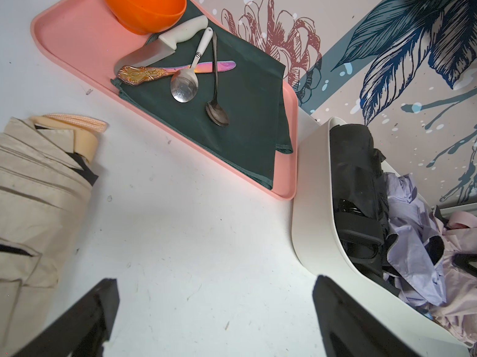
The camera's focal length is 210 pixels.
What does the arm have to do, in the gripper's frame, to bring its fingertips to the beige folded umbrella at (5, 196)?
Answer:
12.8 cm to the left, 1.7 cm up and 4.3 cm forward.
